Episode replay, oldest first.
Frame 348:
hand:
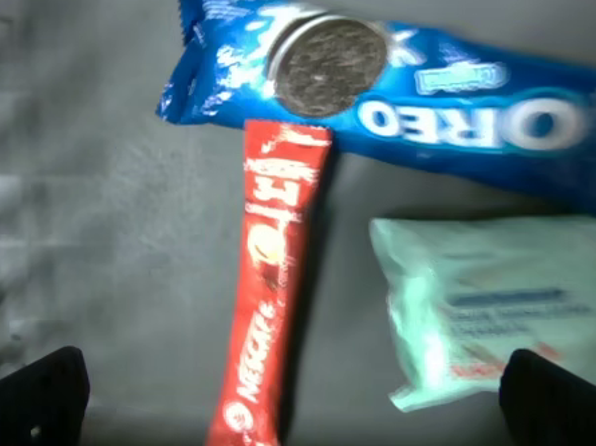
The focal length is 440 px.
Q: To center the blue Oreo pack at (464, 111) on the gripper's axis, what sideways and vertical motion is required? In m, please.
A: right 0.068m / up 0.035m
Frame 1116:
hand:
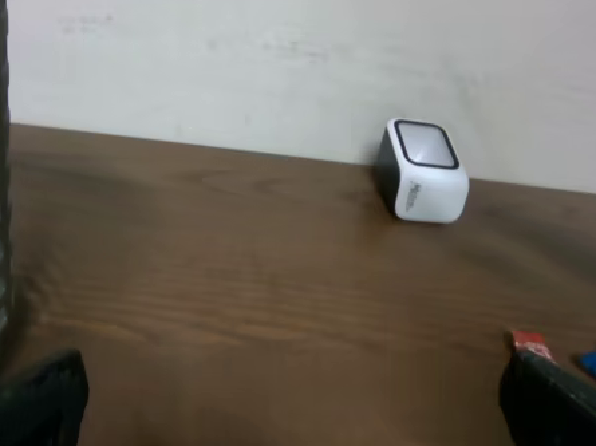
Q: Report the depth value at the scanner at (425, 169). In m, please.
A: roughly 0.500m
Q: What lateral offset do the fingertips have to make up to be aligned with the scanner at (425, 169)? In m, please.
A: right 0.153m
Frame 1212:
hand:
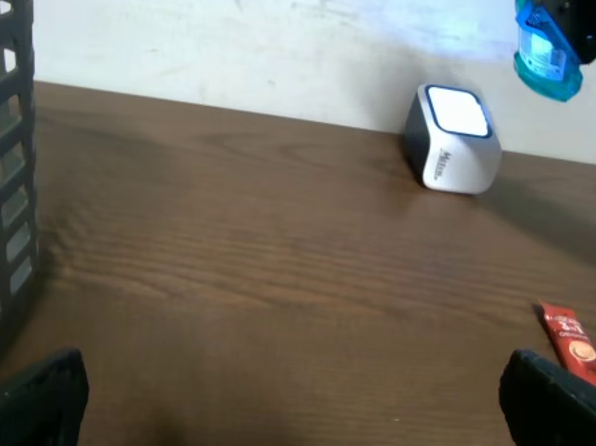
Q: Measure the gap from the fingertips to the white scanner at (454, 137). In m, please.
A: roughly 0.441m
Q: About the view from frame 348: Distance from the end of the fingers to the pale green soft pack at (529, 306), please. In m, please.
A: roughly 0.129m
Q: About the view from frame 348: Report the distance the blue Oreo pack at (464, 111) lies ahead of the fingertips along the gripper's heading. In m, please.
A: roughly 0.099m
